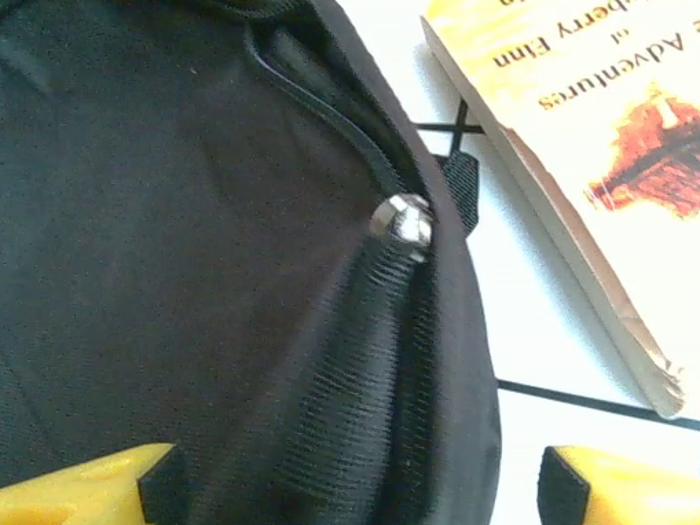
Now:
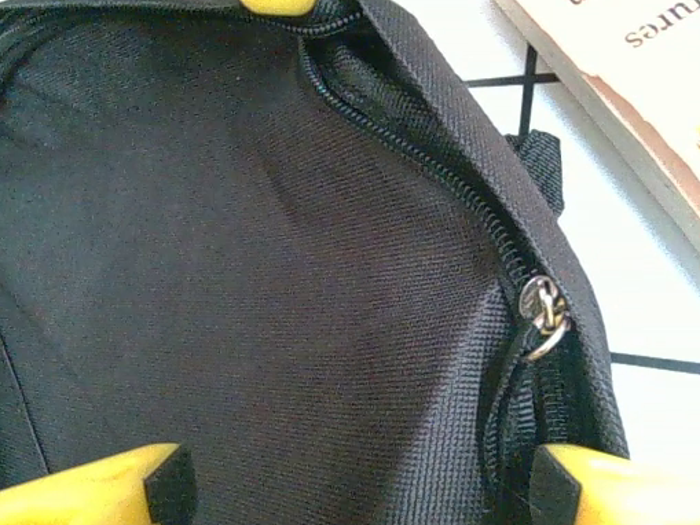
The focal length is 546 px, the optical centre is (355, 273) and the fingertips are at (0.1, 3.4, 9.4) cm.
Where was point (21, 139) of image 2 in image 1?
out of view
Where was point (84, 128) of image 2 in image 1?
[35, 102]
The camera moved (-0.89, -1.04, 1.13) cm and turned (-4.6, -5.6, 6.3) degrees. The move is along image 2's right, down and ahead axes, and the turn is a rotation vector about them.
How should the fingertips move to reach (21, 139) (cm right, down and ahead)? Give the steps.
Same point in image 1: out of view, so can't triangulate
Depth ≈ 24.9 cm
Right of the camera ≈ -15.4 cm
Down from the camera ≈ -6.2 cm
From the fingertips = (right, down, depth) - fingertips = (-15.4, -6.2, 24.9) - (0.1, 3.4, 9.4) = (-15.5, -9.6, 15.5) cm
Between the fingers? no
